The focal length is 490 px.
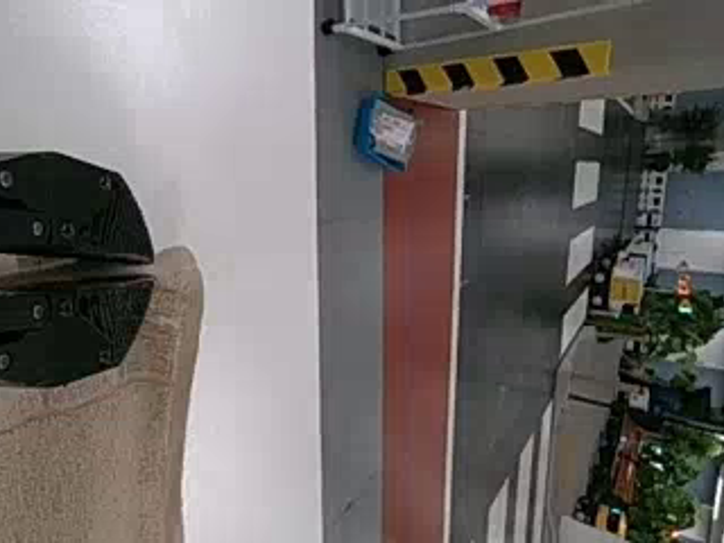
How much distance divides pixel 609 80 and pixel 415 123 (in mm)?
703

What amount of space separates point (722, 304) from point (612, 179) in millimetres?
2728

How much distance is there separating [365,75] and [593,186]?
631.4 centimetres

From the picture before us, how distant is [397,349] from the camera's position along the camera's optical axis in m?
2.381

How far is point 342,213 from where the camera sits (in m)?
1.840

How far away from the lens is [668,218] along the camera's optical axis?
43.619 feet

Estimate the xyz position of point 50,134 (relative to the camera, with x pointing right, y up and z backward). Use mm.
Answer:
(-141, 62, -208)

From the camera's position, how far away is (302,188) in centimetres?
35.9

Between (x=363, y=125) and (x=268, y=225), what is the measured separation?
62.42 inches

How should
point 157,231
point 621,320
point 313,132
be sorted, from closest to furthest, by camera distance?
point 157,231 < point 313,132 < point 621,320

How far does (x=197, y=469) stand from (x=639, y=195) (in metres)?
14.959

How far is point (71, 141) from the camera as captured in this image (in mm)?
216

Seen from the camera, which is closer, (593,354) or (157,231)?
(157,231)

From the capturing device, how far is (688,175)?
12.885m

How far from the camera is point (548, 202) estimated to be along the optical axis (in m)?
4.938

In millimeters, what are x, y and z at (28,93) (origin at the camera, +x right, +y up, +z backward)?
(-145, 78, -199)

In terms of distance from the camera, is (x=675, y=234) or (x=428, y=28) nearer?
(x=428, y=28)

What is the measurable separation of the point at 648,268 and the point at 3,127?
30.442 feet

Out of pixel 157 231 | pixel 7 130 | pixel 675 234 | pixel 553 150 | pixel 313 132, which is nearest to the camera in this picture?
pixel 7 130

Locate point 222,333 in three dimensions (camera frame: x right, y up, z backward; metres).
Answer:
(-0.090, -0.040, -0.309)

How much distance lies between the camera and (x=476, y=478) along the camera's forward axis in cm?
380.1

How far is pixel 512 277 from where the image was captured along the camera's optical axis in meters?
4.098

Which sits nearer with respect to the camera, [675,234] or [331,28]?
[331,28]
